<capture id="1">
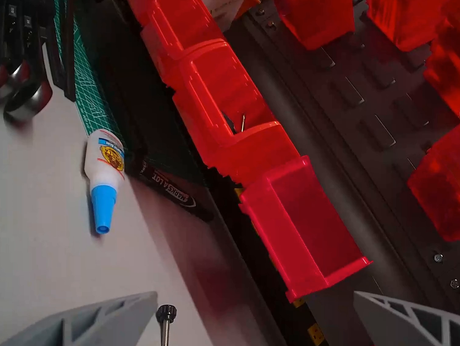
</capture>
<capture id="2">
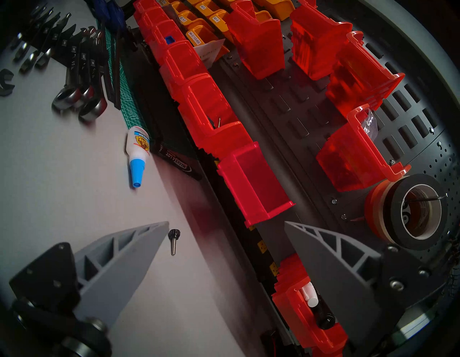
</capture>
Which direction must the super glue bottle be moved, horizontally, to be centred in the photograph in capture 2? right
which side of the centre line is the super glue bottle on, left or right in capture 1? left
